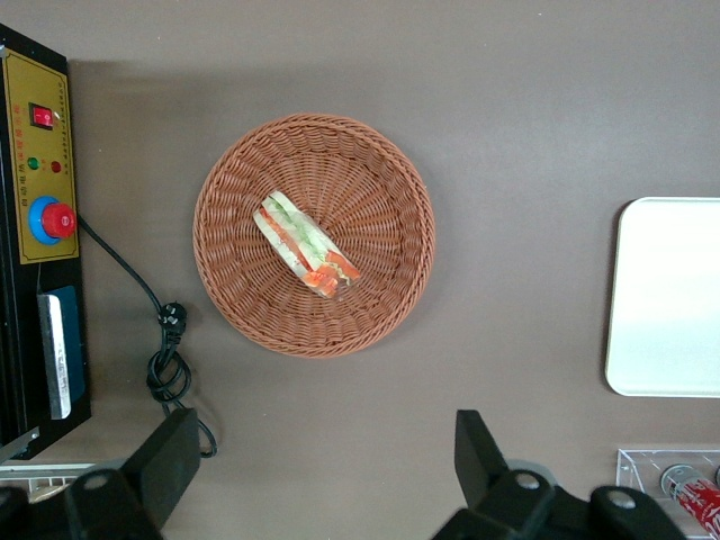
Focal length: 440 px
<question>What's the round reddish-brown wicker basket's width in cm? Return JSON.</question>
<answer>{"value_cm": 28.9}</answer>
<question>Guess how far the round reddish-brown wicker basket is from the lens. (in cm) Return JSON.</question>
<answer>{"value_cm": 55.1}</answer>
